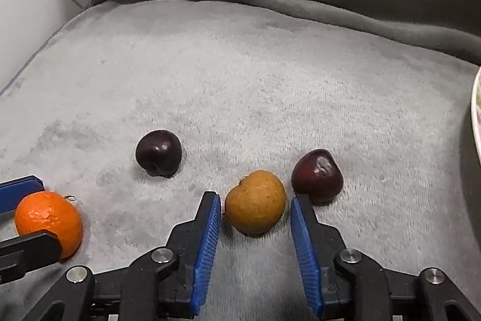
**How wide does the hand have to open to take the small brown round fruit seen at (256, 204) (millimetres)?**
Approximately 27 mm

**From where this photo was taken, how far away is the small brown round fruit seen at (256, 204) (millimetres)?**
Approximately 110 mm

